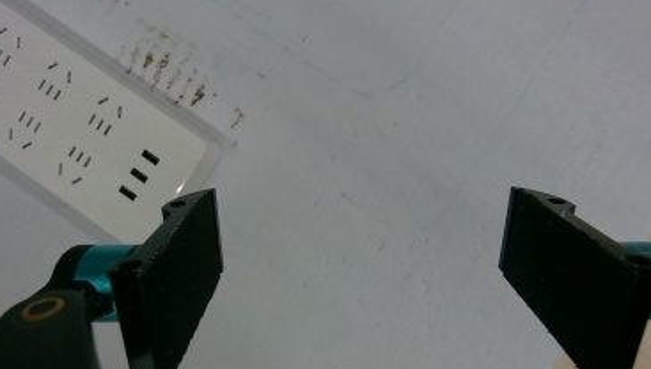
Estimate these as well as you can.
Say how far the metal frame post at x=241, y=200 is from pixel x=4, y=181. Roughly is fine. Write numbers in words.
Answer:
No metal frame post in view
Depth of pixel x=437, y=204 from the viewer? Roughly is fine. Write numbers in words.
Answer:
Twenty-seven centimetres
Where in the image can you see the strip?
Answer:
x=59, y=130
